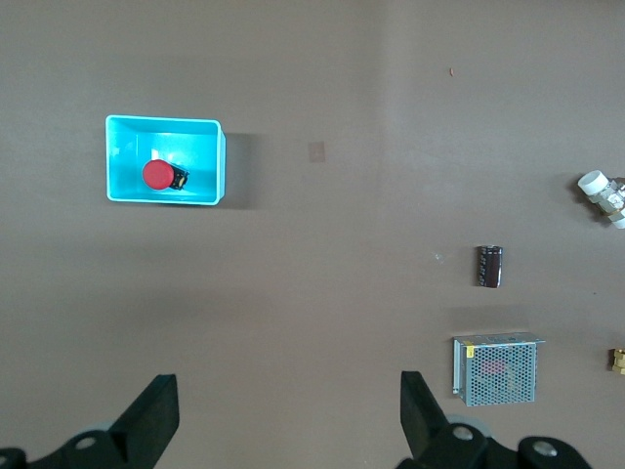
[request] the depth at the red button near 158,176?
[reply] It's 0.479 meters away.
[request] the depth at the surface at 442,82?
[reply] It's 0.556 meters away.
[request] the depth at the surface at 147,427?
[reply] It's 0.123 meters away.
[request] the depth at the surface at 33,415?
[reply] It's 0.589 meters away.
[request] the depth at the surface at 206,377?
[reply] It's 0.595 meters away.
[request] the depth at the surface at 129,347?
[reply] It's 0.583 meters away.
